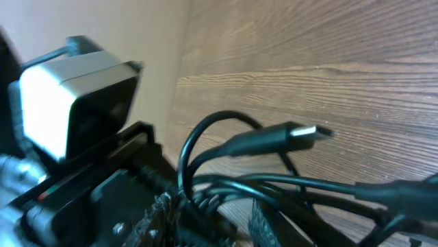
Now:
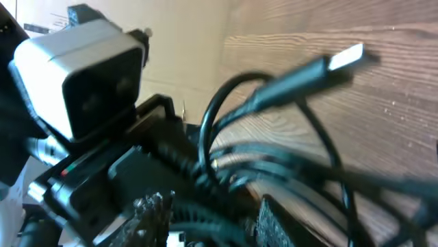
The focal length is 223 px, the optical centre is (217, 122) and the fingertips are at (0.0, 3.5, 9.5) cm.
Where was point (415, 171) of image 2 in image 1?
[350, 173]
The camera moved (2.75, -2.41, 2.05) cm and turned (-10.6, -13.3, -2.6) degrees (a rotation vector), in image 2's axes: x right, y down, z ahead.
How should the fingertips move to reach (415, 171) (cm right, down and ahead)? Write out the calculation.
In image 1: (350, 173)
Lens distortion: small
With the camera's turn undone = (350, 173) rotated by (10.6, 13.3, 2.6) degrees = (425, 144)
Shift in y = 144 - 171 = -27 px
Pixels from centre = 144 - 122 = 22 px
Depth = (focal length * move down - pixels from centre * move ahead) / shift = (223 * (-2.41) - 22 * 2.05) / (-27) = (-537.43 - 45.1) / (-27) = -582.53 / (-27) = 21.6 cm
Right of the camera ≈ 19.5 cm
Down from the camera ≈ 4.9 cm
From the fingertips = (right, down, depth) - fingertips = (19.5, 4.9, 21.6) - (0.0, 3.5, 9.5) = (19.5, 1.4, 12.1) cm
Would the fingertips close on that exact spot? no
